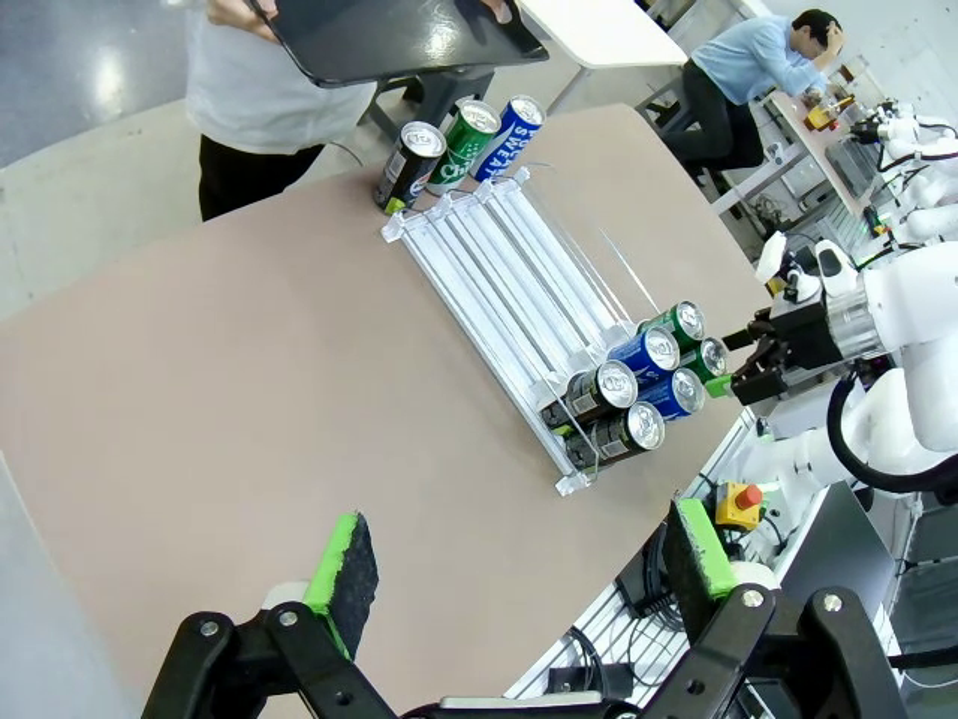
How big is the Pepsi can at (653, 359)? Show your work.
True span: about 5.6 cm
Edges: (632, 338), (668, 374)
Span in the image = sqrt((668 - 632)^2 + (374 - 338)^2) = 51 px
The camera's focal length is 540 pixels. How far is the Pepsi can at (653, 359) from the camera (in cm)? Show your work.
Depth = focal length * true span / span in the image = 540 * 5.6 / 51 = 59.3 cm
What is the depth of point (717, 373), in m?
0.600
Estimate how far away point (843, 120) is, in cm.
197.4
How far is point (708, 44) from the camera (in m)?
2.133
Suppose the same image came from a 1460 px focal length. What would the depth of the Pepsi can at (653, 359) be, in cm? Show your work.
Depth = focal length * true span / span in the image = 1460 * 5.6 / 51 = 160.3 cm
